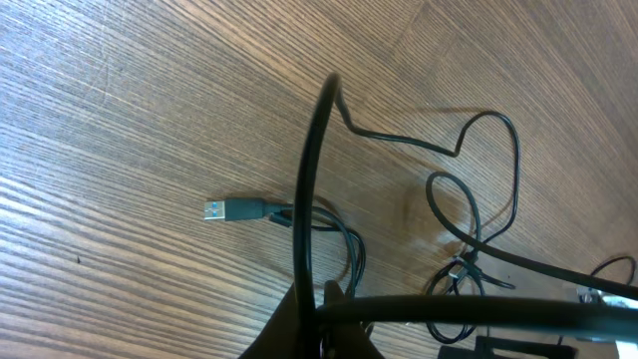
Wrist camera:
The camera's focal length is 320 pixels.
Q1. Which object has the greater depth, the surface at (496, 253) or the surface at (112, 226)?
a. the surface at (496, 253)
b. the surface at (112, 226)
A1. a

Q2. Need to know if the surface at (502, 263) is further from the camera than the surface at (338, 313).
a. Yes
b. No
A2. a

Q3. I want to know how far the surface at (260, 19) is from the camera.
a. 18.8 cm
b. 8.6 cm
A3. a

